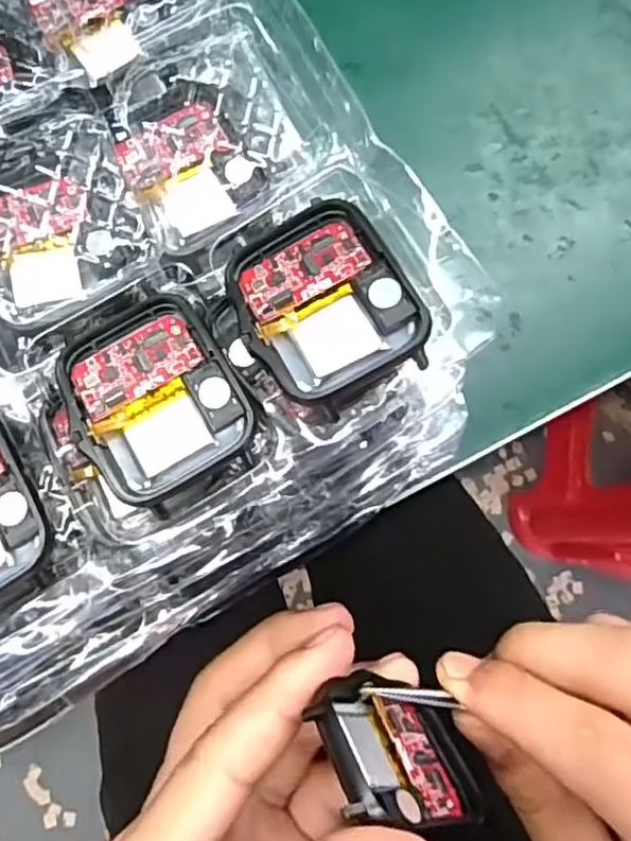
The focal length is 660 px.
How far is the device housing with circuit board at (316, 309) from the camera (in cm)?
15.5
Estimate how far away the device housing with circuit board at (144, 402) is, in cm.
15.6
